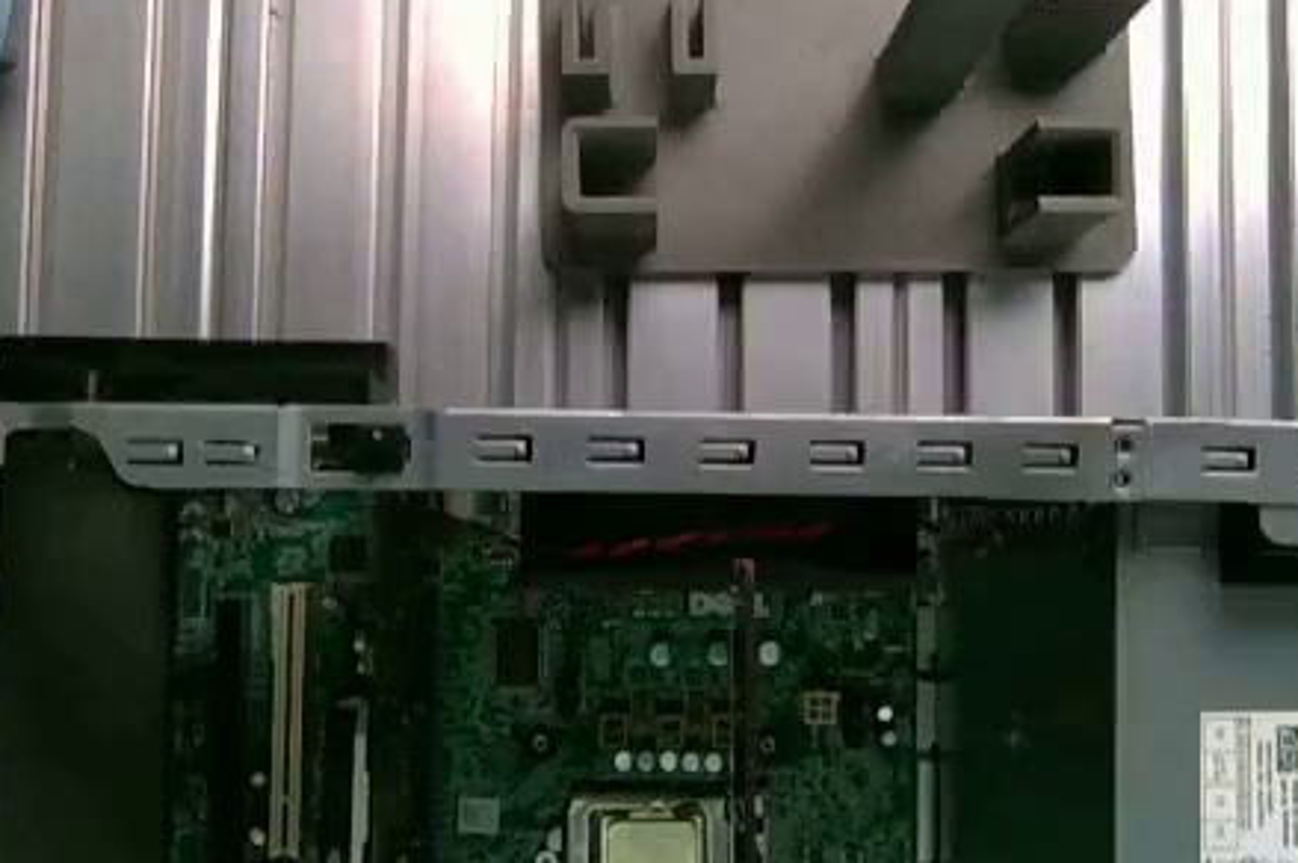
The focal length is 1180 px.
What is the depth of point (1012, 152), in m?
0.388
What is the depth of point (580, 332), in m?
0.405
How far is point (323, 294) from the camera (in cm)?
40.1
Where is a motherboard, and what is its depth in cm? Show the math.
Location: (447, 814)
Edges: (170, 831), (915, 831)
Size in pixels = 915 - 170 = 745 px
Physical size: about 24.4 cm
Distance from the camera = focal length * physical size / size in pixels = 1180 * 24.4 / 745 = 38.6 cm
